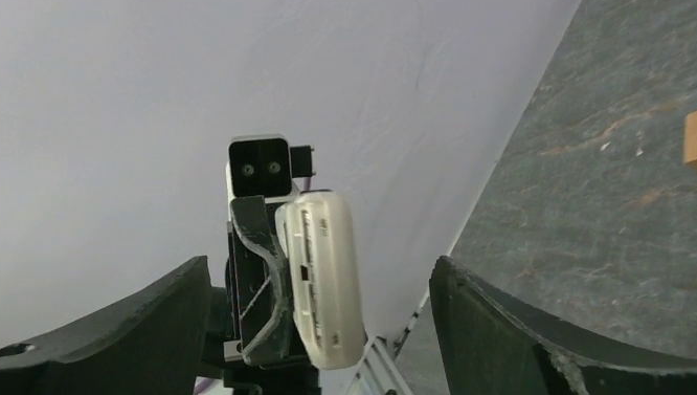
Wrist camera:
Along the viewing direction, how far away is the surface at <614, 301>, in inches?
Around 16.3 inches.
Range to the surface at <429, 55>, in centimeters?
72.5 centimeters from the camera.
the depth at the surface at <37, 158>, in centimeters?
It's roughly 61.4 centimeters from the lens.
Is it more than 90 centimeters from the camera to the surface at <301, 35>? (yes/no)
No.
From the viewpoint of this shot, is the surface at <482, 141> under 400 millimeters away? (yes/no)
No.
